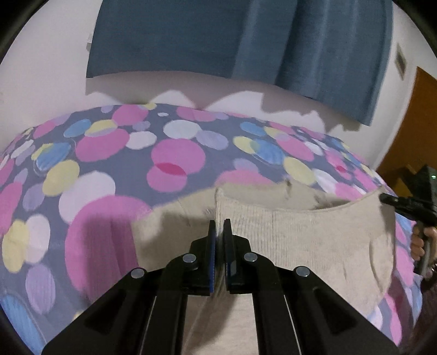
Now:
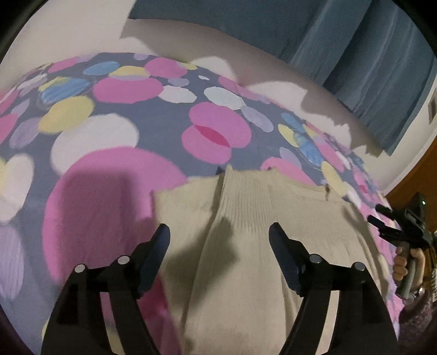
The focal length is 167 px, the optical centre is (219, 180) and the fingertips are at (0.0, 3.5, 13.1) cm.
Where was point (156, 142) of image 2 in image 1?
[128, 187]
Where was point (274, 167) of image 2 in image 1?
[227, 181]
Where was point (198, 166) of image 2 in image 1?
[161, 198]
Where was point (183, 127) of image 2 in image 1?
[147, 168]
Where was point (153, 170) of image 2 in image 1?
[129, 208]
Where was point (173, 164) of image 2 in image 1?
[142, 201]
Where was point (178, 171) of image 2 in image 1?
[146, 206]
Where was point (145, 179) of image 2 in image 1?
[125, 216]
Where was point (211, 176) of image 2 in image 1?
[171, 203]
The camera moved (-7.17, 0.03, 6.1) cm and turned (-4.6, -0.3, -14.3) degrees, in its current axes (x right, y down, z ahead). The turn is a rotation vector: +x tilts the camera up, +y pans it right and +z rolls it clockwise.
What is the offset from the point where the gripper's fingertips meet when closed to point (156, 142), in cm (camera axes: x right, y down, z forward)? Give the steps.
In image 1: (128, 187)
Lens distortion: too large to triangulate
Depth ≈ 19.8 cm
Right of the camera ≈ -8.0 cm
Down from the camera ≈ -4.8 cm
From the fingertips = (right, down, depth) - fingertips = (-8.0, -4.8, 19.8) - (0.0, 3.5, 13.1) = (-8.0, -8.3, 6.7) cm
Between the fingers? no
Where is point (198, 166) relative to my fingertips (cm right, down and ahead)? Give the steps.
In image 1: (161, 198)
Lens distortion: too large to triangulate
Depth ≈ 20.3 cm
Right of the camera = (x - centre x) · depth / focal length = (198 - 219) · 20.3 / 167 = -2.6 cm
Down from the camera = (y - centre y) · depth / focal length = (166 - 180) · 20.3 / 167 = -1.7 cm
From the fingertips = (right, down, depth) - fingertips = (-2.6, -1.7, 20.3) - (0.0, 3.5, 13.1) = (-2.6, -5.2, 7.2) cm
Between the fingers? no
